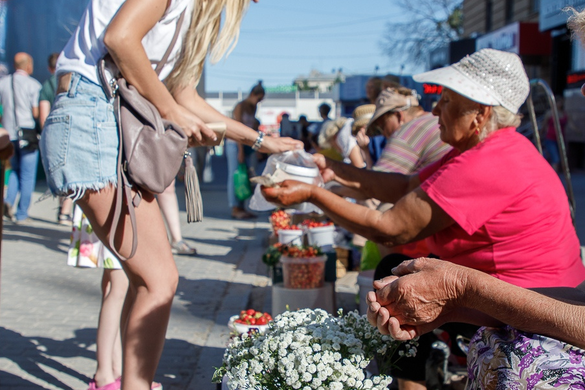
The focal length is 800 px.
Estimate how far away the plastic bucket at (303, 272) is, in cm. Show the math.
Opposite edges: (280, 258), (326, 258)
Physical size ≈ 27.4 cm
Apparent size = 326 - 280 = 46 px
Distance = focal length * physical size / apparent size = 800 * 27.4 / 46 = 476.5 cm
